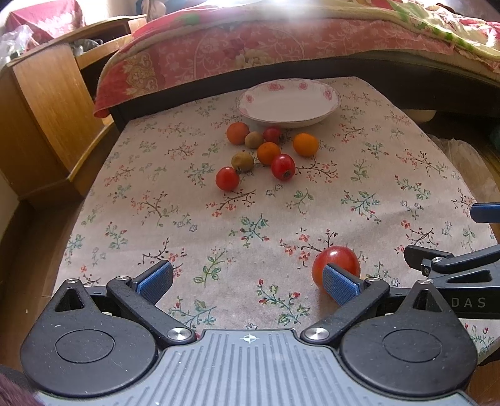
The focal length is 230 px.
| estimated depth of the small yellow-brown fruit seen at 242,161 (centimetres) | 29.5 |
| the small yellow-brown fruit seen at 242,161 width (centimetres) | 2.9 |
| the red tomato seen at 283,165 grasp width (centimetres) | 3.0 |
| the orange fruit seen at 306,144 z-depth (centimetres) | 29.5 |
